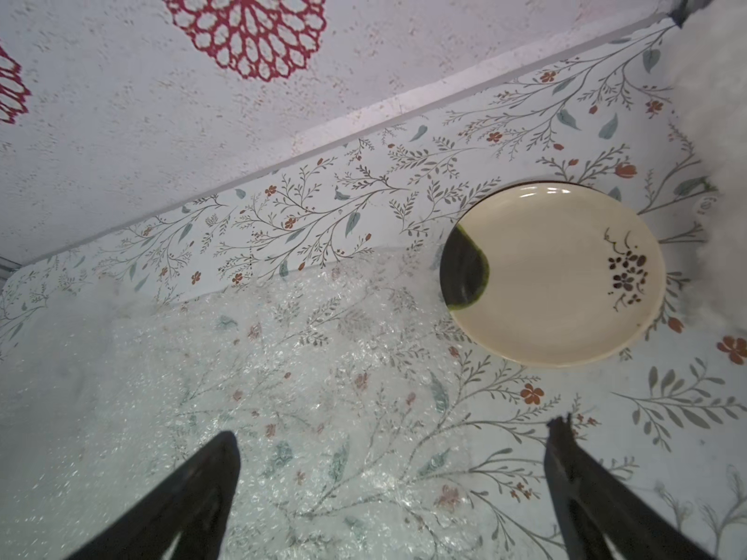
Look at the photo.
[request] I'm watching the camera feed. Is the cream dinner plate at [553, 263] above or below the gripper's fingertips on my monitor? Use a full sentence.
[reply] In the image, the cream dinner plate at [553, 263] is above the gripper's fingertips.
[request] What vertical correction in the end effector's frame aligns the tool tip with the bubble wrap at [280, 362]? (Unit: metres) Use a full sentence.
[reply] The gripper's vertical error to the bubble wrap at [280, 362], expressed in its own frame, is 0.129 metres down.
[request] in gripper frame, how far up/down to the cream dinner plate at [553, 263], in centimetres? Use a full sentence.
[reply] For the arm to point straight at the cream dinner plate at [553, 263], its up/down shift in the tool frame is 2.2 centimetres down.
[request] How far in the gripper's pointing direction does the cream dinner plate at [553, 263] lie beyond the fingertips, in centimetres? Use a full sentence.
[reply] In the pointing direction, the distance still to close between the jaws and the cream dinner plate at [553, 263] is 17.8 centimetres.
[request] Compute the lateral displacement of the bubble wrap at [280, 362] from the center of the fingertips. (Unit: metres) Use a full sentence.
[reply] Compared with the fingertips, the bubble wrap at [280, 362] sits off to the side by 0.117 metres to the left.
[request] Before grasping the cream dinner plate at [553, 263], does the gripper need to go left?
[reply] no
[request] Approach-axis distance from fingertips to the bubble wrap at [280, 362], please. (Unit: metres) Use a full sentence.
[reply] In the gripper's forward direction, the gap from the tips to the bubble wrap at [280, 362] measures 0.183 metres.
